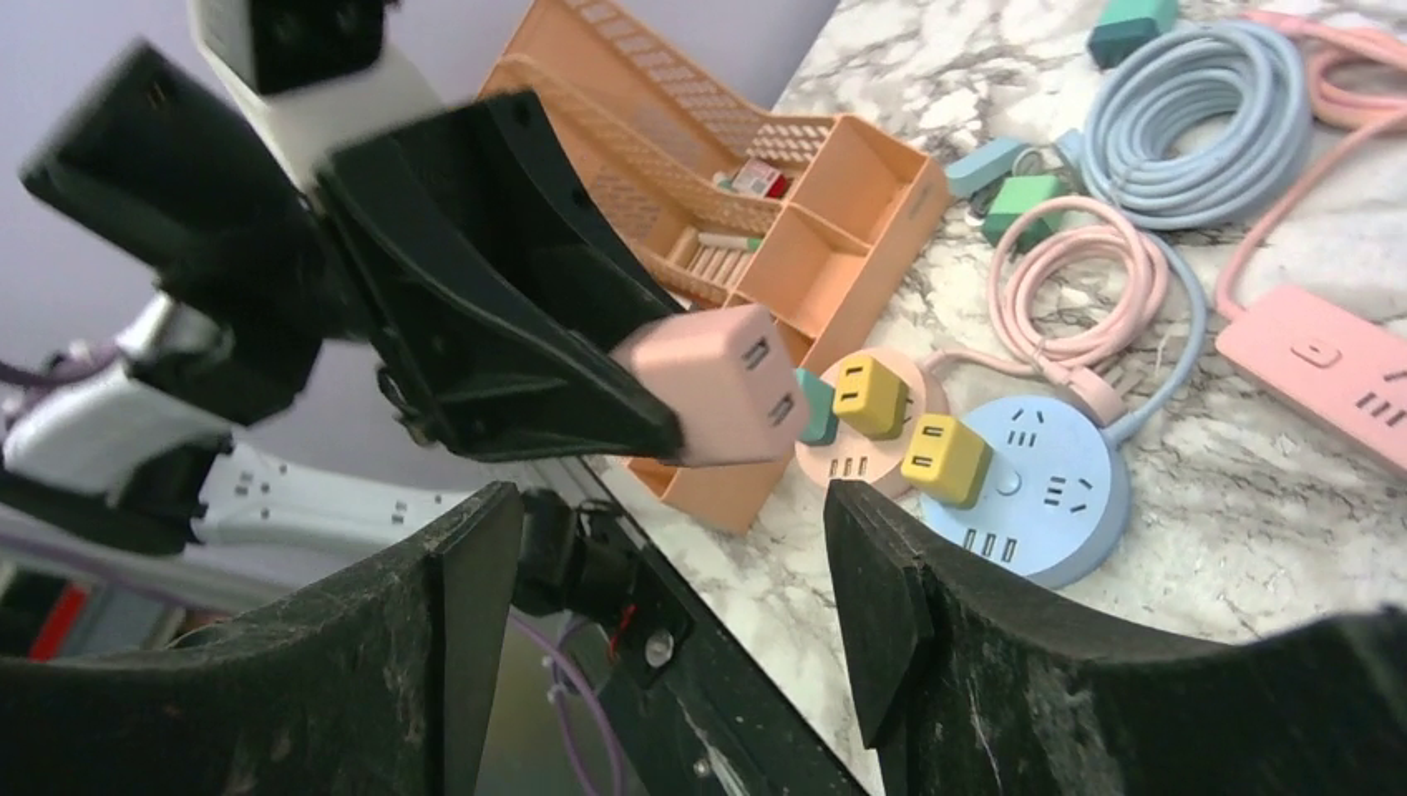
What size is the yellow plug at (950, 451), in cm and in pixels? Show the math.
True size ~ 4.4 cm
Opposite edges: (933, 498), (961, 424)
Size in the image = sqrt((961 - 933)**2 + (498 - 424)**2) = 79 px
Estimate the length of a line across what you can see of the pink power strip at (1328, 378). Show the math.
True size ~ 4.8 cm
Opposite edges: (1306, 413), (1366, 321)
Size in the image = sqrt((1366 - 1306)**2 + (413 - 321)**2) = 110 px
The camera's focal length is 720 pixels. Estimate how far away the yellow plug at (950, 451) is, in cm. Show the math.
Depth = focal length * true size / size in the image = 720 * 4.4 / 79 = 40.1 cm
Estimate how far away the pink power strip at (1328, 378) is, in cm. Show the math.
Depth = focal length * true size / size in the image = 720 * 4.8 / 110 = 31.4 cm
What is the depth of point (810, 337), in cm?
55.0
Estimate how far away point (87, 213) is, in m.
0.240
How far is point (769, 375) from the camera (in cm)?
19.3
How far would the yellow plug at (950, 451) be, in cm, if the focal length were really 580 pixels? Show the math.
Depth = focal length * true size / size in the image = 580 * 4.4 / 79 = 32.3 cm
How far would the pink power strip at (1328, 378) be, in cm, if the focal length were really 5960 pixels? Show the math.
Depth = focal length * true size / size in the image = 5960 * 4.8 / 110 = 260.1 cm
